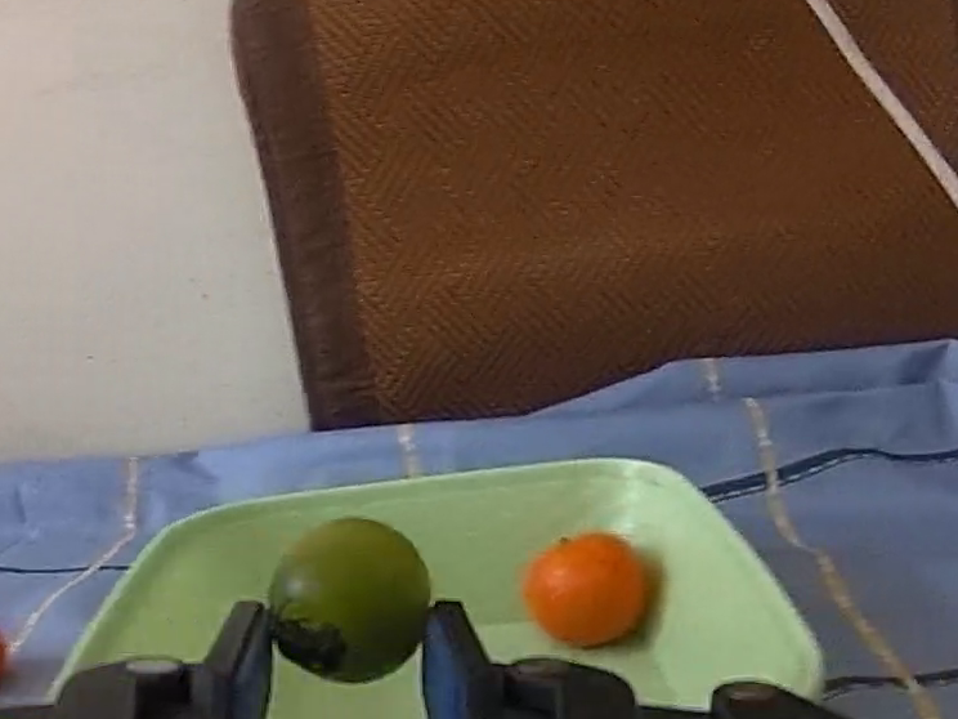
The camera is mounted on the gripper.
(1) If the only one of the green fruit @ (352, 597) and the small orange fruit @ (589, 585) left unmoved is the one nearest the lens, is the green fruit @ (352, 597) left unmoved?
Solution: Yes
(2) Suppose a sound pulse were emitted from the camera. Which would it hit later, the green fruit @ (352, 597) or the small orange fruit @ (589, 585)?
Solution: The small orange fruit
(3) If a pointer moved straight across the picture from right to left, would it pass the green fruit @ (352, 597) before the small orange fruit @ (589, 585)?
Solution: No
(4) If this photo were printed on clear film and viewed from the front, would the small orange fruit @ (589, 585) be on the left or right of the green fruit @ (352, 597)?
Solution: Right
